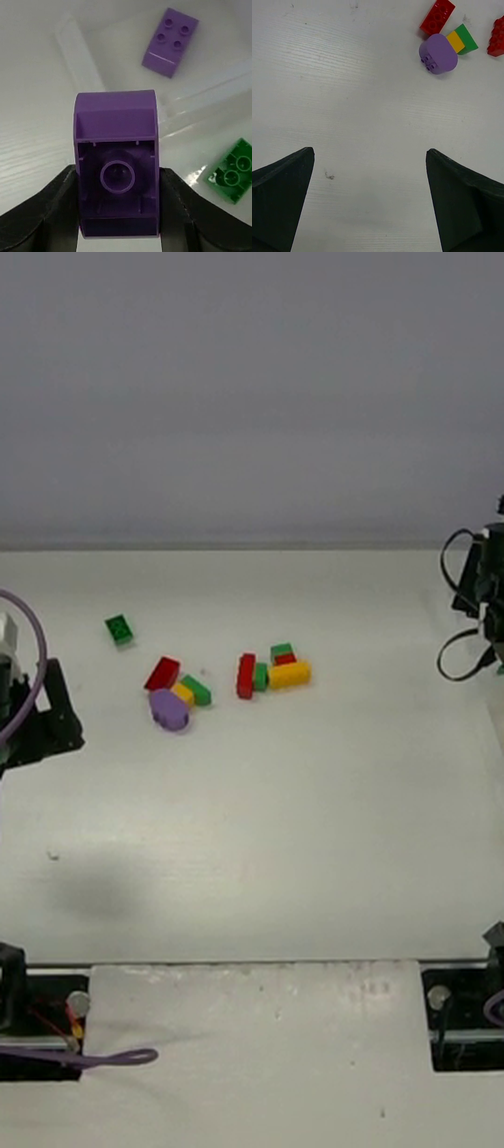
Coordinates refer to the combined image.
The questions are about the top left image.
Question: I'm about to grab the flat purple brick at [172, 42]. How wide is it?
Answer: about 3.2 centimeters

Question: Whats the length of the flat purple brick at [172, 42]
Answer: about 6.0 centimeters

